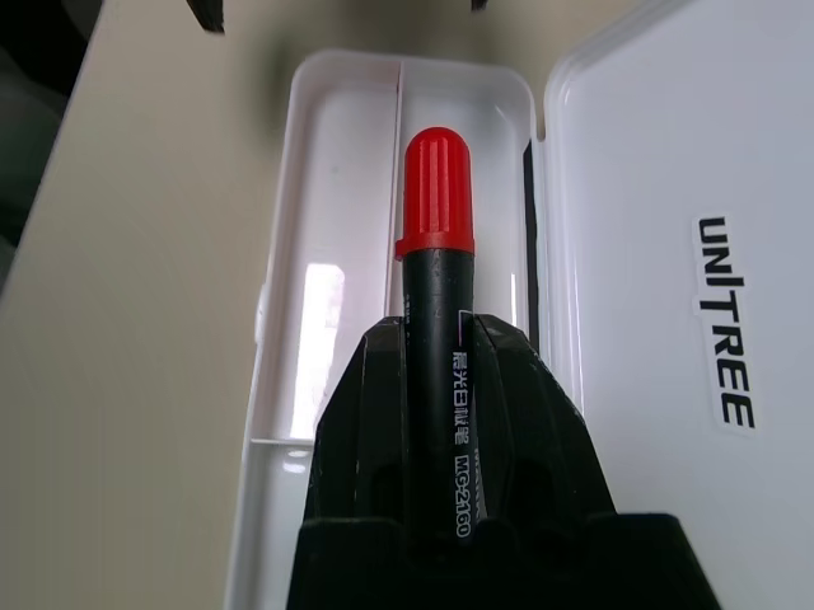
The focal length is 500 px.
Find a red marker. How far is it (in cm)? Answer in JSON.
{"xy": [438, 242], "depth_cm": 11.5}
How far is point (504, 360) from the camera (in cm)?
9.8
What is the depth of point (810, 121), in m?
0.115
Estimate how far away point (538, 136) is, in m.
0.180
